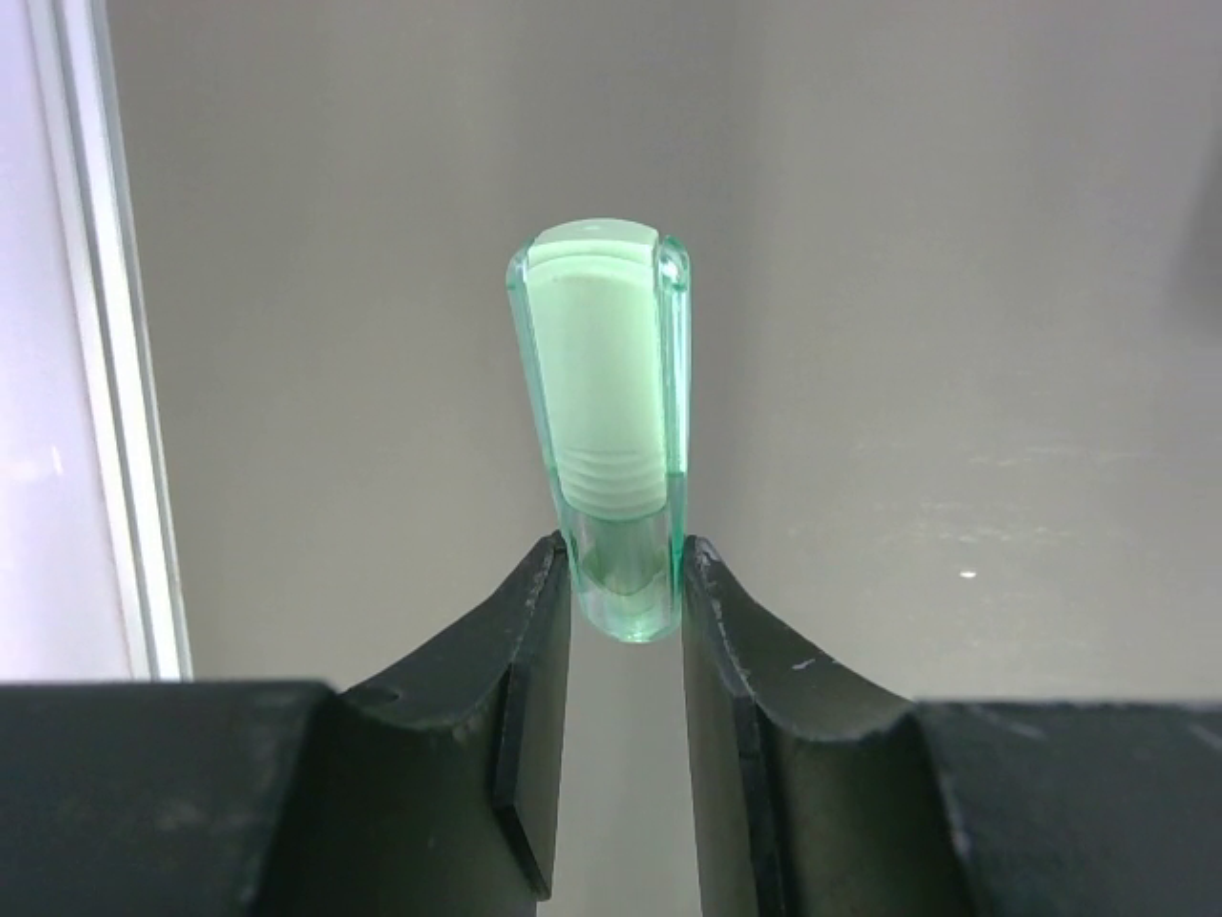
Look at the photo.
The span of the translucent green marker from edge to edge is 2.7 cm.
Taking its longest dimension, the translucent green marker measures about 7.9 cm.
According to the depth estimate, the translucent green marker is 12.2 cm from the camera.
